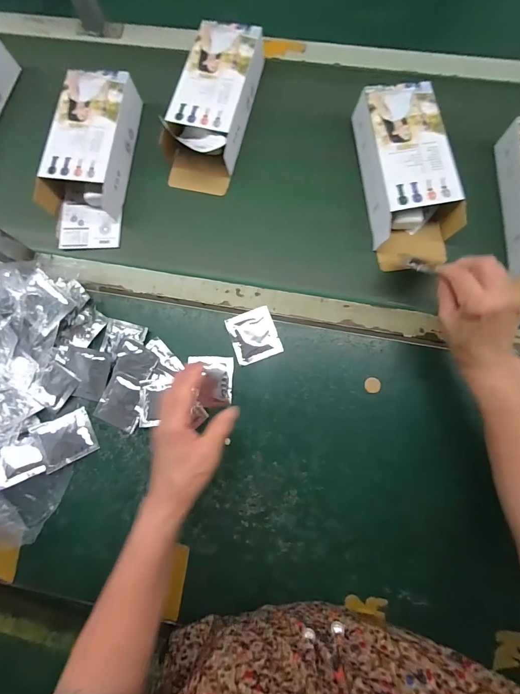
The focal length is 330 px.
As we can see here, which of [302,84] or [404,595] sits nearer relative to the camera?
[404,595]

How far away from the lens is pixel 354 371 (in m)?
0.448

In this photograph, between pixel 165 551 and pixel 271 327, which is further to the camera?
pixel 271 327

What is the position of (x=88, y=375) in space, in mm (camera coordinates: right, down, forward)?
(-240, 40, 457)

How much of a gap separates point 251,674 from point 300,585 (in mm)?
158

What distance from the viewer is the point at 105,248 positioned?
50.4 cm

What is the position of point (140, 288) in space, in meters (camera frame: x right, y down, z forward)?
(-0.178, -0.087, 0.488)

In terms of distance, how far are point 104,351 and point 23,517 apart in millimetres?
234

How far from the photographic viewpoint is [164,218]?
512 mm

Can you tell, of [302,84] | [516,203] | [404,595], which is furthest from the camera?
[302,84]

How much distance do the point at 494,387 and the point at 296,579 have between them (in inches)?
12.87

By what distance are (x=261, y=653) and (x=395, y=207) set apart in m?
0.514

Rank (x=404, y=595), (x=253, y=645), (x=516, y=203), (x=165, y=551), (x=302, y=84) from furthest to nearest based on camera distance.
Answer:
(x=302, y=84) > (x=516, y=203) > (x=404, y=595) > (x=165, y=551) > (x=253, y=645)

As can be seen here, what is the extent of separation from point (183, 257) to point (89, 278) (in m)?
0.140

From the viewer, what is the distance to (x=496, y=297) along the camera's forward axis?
0.336 meters

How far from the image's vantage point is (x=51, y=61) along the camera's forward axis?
58.6cm

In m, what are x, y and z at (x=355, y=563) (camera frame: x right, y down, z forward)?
(0.122, 0.274, 0.414)

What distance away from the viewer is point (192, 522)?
0.424 meters

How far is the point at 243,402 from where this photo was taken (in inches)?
17.76

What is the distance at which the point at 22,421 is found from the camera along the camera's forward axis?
44.1 cm

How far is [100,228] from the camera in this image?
20.17 inches

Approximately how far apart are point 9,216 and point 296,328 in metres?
0.609

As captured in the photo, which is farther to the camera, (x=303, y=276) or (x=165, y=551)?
(x=303, y=276)
